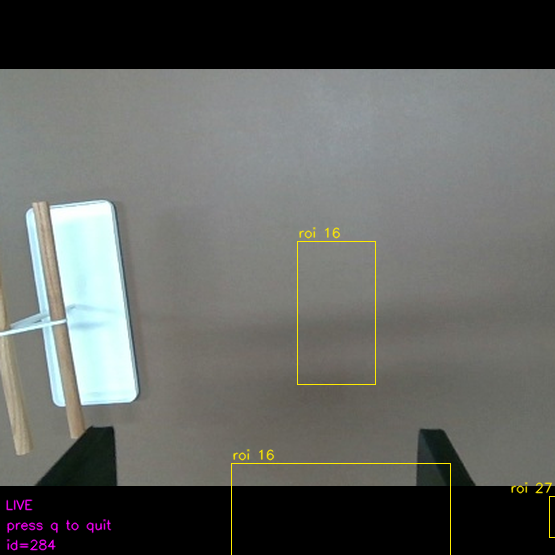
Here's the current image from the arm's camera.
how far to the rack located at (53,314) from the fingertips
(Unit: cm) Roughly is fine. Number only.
40
